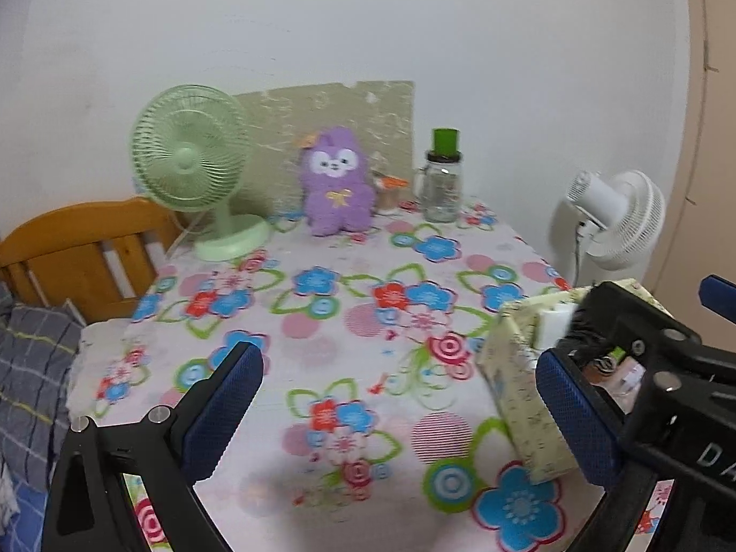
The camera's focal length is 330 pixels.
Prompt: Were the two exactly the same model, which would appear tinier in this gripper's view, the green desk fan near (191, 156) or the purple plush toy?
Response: The purple plush toy.

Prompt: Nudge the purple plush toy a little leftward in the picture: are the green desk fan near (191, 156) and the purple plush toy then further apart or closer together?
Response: Closer together.

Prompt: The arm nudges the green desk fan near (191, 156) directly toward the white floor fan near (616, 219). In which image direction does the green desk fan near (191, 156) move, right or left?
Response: Right.

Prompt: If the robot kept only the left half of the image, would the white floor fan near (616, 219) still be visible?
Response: No.

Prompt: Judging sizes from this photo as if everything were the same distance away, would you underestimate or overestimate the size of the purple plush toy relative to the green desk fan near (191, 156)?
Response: Underestimate.

